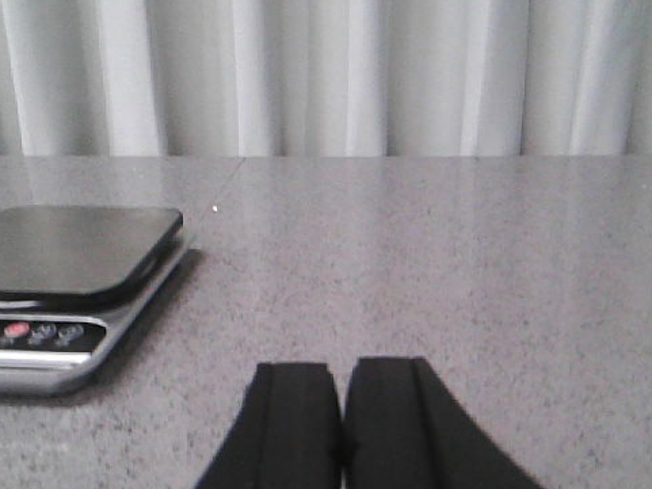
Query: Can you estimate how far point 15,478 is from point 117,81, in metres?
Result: ~0.593 metres
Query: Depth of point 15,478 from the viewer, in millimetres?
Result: About 278 millimetres from the camera.
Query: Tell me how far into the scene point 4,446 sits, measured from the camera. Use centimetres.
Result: Estimated at 29.8 centimetres.
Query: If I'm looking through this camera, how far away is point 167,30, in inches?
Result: Close to 30.3 inches.
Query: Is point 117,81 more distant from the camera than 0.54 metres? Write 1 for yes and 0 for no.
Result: 1
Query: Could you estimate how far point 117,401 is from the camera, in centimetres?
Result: 32.7 centimetres.
